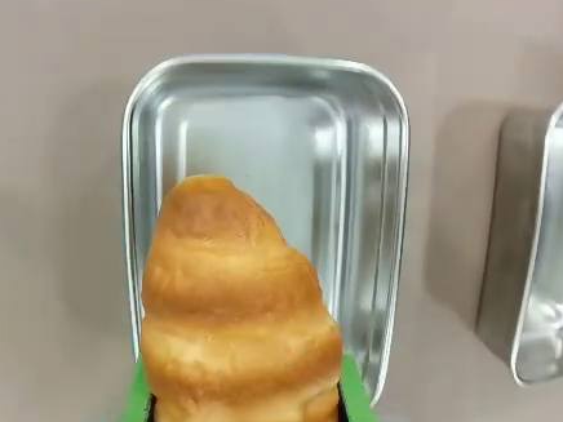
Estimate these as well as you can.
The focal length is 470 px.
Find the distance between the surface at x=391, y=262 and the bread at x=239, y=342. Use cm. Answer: 14 cm
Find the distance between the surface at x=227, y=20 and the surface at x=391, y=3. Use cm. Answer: 10 cm
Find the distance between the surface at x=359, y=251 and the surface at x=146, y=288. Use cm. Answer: 16 cm
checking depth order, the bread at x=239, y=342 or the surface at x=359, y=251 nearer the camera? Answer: the bread at x=239, y=342
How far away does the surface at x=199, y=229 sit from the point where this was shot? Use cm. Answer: 11 cm
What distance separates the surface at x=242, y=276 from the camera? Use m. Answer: 0.10 m
